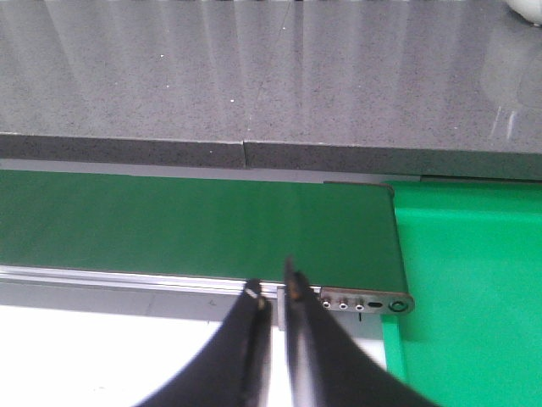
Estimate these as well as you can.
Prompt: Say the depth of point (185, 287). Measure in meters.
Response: The camera is 0.391 m from point (185, 287).

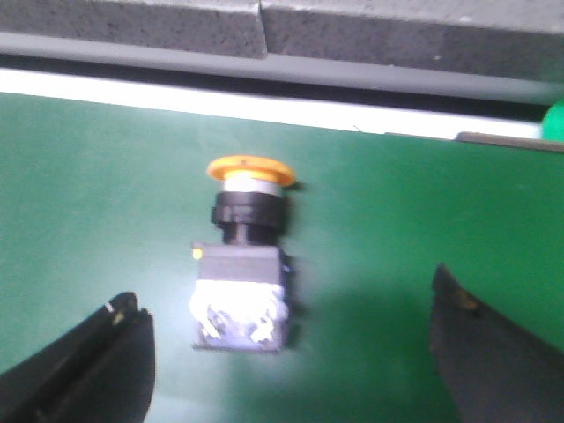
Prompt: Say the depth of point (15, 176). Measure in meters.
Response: The camera is 0.218 m from point (15, 176).

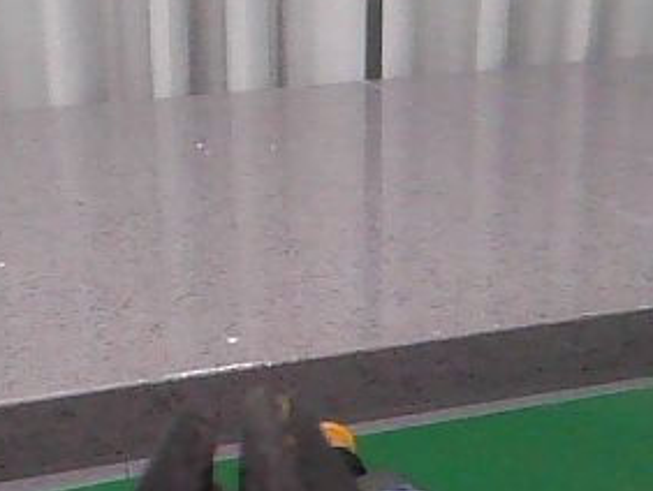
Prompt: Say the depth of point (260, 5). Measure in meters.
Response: The camera is 1.216 m from point (260, 5).

